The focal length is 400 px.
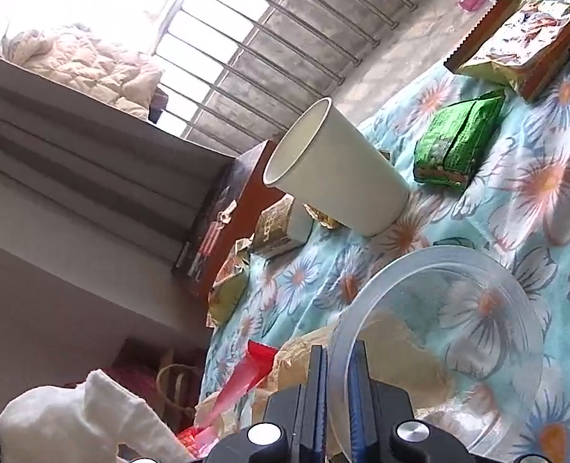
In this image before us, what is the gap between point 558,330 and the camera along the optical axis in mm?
130

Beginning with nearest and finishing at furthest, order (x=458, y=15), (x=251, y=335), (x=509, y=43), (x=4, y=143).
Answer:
(x=509, y=43) < (x=251, y=335) < (x=4, y=143) < (x=458, y=15)

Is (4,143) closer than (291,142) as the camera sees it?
No

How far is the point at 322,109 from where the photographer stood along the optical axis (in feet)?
0.891

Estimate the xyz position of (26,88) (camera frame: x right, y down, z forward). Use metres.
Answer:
(-0.892, -0.495, 1.071)

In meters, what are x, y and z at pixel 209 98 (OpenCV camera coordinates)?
(-0.478, -0.825, 2.332)

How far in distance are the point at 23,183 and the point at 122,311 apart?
624 millimetres

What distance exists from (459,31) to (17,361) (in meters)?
2.179

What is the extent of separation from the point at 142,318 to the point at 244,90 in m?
1.538

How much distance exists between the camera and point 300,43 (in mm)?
2066

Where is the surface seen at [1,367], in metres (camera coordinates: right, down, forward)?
(-1.167, 0.504, 1.220)

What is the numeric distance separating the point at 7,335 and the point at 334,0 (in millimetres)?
2194

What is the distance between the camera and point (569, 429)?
0.105m

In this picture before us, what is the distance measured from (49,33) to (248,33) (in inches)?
43.96

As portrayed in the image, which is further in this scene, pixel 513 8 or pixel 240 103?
pixel 240 103

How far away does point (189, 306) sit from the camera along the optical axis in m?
1.425

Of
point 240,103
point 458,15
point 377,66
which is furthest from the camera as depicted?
point 240,103

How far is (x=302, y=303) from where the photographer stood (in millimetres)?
314

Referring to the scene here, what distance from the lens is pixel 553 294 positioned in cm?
13.9

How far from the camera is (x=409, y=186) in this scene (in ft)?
0.911

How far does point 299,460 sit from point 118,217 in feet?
4.826

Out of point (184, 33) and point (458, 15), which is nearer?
point (458, 15)

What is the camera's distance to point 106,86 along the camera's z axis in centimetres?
167.2
